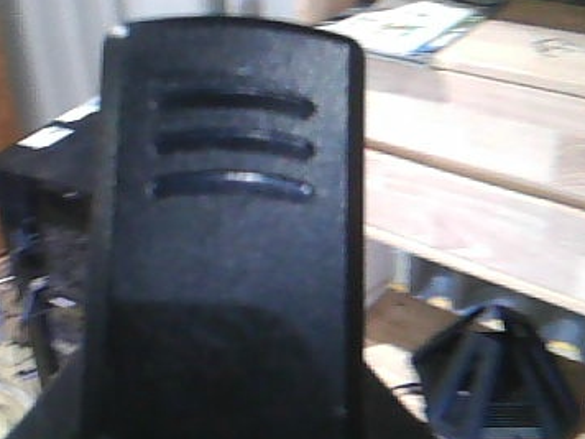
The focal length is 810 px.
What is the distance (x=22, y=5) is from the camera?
2.164 m

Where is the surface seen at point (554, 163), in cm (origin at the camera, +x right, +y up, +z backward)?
(34.3, 7.5, -111.6)

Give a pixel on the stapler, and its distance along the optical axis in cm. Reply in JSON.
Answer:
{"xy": [225, 252], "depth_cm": 10.0}

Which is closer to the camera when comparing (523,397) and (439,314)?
(523,397)

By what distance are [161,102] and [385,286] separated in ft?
5.433

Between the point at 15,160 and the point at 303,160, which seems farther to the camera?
the point at 15,160

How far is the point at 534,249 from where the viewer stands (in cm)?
119.2

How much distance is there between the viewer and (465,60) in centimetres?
112.0

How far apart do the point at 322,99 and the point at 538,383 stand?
134.6 cm

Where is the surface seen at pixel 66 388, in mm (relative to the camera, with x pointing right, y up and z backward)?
(-29, -22, -103)

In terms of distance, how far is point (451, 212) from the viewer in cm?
124.3

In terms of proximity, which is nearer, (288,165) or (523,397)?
(288,165)

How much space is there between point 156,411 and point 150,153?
0.106 feet

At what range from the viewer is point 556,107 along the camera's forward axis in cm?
107.4

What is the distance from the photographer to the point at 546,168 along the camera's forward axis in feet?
3.691

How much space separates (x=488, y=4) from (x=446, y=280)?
0.615m

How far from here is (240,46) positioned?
0.108 meters

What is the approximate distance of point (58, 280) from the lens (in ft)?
4.442
